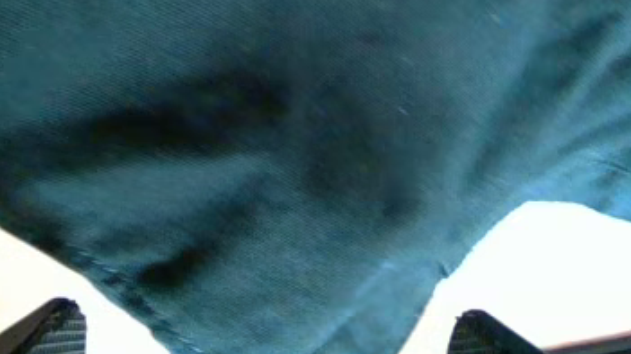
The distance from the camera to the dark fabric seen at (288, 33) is 11.8 centimetres.
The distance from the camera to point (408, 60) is 12.8 centimetres.
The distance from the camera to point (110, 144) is 12.4 centimetres.
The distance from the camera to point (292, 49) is 12.1 centimetres.
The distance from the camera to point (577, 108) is 14.9 centimetres.
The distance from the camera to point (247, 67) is 12.2 centimetres.
